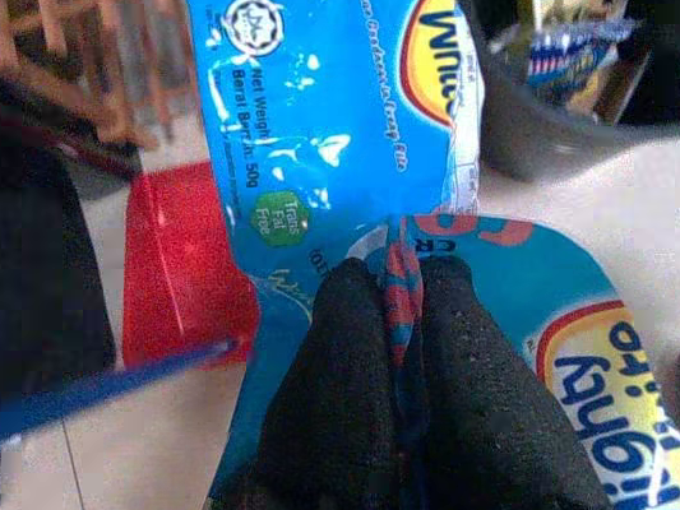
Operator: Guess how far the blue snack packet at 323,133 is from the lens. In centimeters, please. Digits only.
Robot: 11.7
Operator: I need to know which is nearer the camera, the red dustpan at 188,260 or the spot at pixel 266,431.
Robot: spot at pixel 266,431
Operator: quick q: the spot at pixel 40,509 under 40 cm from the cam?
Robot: No
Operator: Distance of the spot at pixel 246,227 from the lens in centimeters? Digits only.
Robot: 11.9
